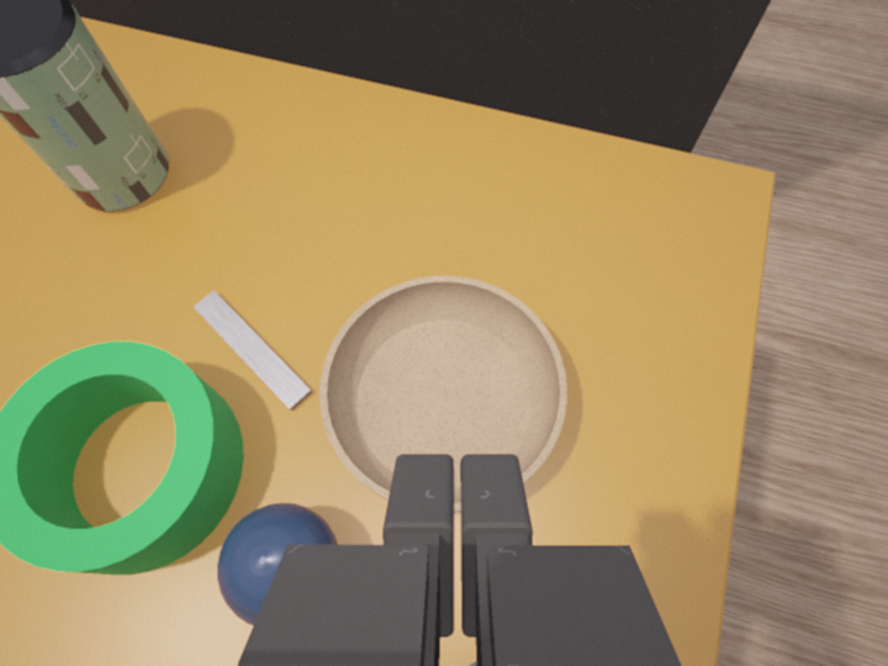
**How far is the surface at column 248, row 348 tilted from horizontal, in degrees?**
about 0°

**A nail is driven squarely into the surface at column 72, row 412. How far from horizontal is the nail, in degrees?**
about 0°

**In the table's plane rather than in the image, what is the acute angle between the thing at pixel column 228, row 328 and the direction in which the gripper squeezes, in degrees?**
about 44°

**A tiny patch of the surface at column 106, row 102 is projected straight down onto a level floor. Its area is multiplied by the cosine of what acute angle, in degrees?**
about 90°

